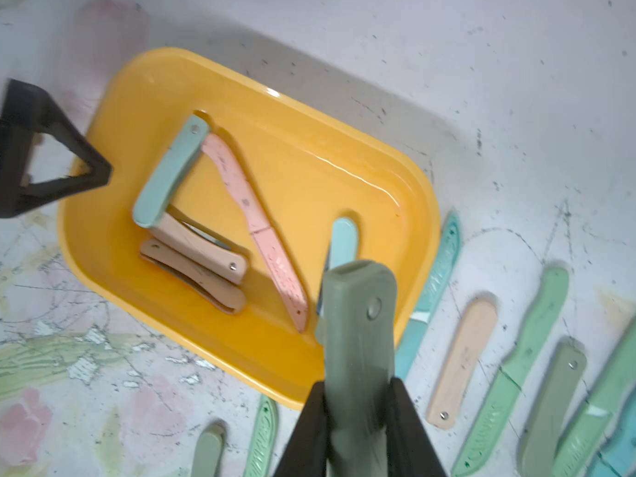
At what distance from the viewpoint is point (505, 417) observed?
0.226m

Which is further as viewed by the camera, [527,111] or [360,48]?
[360,48]

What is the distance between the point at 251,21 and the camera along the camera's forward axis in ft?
0.892

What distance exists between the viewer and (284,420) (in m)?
0.271

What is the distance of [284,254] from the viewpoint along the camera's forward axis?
10.19 inches

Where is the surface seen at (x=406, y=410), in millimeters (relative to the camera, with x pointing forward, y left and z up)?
(79, -23, -41)

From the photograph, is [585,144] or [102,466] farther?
[102,466]

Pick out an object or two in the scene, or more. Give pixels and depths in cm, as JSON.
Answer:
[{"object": "pink knife", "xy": [253, 219], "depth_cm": 26.2}, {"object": "olive-green folded fruit knife", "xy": [359, 315], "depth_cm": 8.1}, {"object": "teal folded knife", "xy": [169, 173], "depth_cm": 27.1}]

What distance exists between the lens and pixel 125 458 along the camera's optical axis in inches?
11.88

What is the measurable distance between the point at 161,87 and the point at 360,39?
163mm

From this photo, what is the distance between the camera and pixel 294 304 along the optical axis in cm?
25.9

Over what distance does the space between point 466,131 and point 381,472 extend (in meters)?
0.228

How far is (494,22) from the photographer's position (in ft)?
0.748

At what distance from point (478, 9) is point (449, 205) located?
5.92 inches

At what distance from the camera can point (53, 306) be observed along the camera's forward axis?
1.038 ft

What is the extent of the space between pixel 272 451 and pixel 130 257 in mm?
188

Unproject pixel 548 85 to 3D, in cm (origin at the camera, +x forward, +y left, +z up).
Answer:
(22.0, -18.3, 11.2)
